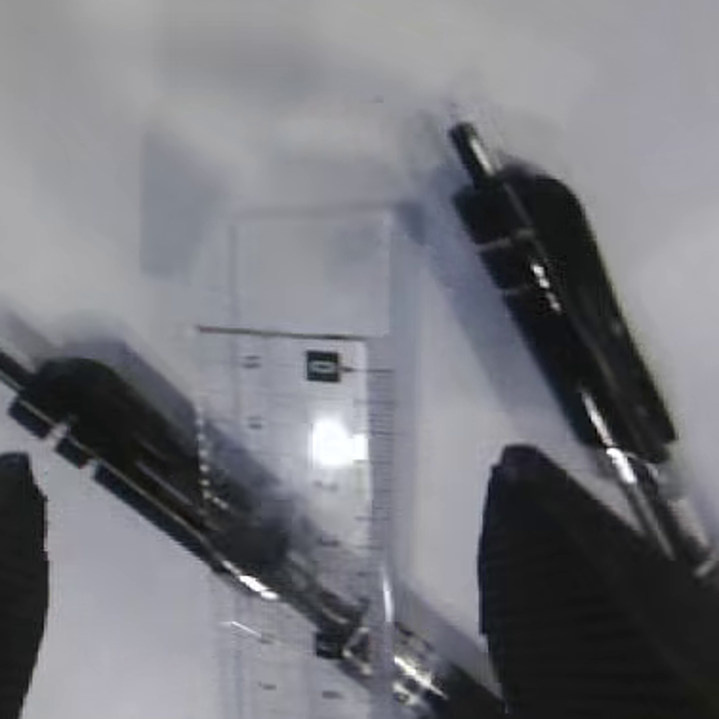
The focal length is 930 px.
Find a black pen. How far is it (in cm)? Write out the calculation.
Pixel: (525, 222)
Edges: (547, 377), (630, 335)
Size in pixels = √((630 − 547)² + (377 − 335)²) = 93 px
Actual size ≈ 1.4 cm
Distance = focal length × actual size ÷ size in pixels = 930 × 1.4 ÷ 93 = 14.0 cm
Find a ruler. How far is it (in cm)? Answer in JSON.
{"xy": [302, 401], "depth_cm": 13.8}
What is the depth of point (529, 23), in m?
0.135
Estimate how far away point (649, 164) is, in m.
0.138
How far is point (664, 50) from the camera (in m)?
0.134
